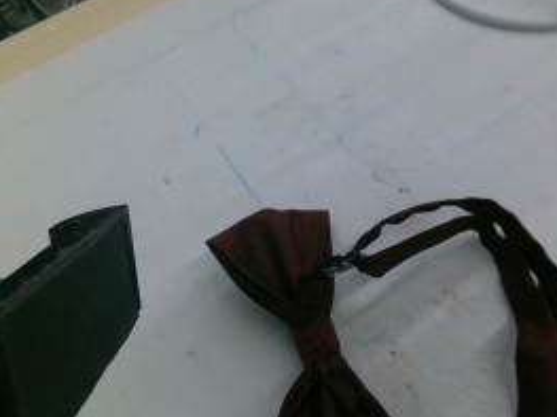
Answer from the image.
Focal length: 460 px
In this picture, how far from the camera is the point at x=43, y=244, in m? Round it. 0.24 m
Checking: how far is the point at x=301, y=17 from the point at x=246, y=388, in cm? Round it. 22 cm
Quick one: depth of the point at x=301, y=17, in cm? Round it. 29 cm
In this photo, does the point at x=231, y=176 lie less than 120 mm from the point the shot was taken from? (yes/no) no
